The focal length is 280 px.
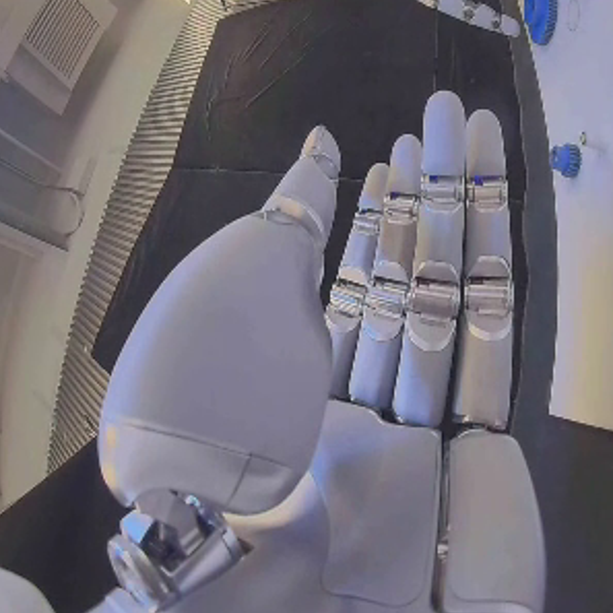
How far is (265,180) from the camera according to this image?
88.1cm

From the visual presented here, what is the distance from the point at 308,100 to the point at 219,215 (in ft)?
1.507

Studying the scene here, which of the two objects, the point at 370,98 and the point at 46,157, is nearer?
the point at 370,98

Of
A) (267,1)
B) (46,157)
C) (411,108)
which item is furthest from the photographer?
(46,157)

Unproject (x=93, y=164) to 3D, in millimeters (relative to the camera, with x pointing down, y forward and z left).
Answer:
(-703, 1421, 1437)

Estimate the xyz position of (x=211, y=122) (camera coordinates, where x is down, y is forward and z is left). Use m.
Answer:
(-0.624, 1.038, 0.413)

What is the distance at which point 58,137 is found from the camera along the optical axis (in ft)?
4.403

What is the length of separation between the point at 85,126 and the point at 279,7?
153.8 centimetres

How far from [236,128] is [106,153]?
117.9 centimetres

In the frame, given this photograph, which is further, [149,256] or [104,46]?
[104,46]

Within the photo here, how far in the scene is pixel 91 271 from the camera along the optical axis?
129.9cm

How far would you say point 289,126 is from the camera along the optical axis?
0.869m

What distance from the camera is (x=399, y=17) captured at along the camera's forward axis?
2.461 feet

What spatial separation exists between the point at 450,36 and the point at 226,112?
91.1 centimetres

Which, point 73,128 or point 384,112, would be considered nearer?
point 384,112

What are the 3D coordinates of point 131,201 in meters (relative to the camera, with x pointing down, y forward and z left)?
(-0.414, 1.247, 0.934)

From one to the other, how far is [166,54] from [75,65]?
0.749 meters

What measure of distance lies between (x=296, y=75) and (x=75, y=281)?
1.553 meters

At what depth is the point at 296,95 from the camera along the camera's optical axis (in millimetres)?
875

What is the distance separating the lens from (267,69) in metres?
0.950

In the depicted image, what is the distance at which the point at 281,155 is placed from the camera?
2.851 ft

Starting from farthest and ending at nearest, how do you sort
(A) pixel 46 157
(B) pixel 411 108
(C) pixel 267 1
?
(A) pixel 46 157
(C) pixel 267 1
(B) pixel 411 108

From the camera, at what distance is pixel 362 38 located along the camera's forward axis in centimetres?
79.7
